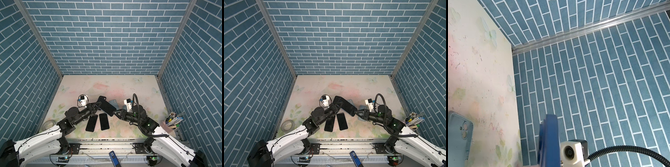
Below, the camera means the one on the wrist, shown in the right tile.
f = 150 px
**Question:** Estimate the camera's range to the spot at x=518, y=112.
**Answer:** I'd say 31.1 in.

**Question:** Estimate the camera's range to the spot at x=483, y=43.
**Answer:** I'd say 20.9 in.

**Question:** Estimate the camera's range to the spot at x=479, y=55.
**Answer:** I'd say 19.3 in.

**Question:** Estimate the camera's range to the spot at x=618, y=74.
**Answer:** I'd say 29.9 in.

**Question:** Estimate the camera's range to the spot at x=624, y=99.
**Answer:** I'd say 28.5 in.

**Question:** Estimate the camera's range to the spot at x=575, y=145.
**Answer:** I'd say 8.8 in.

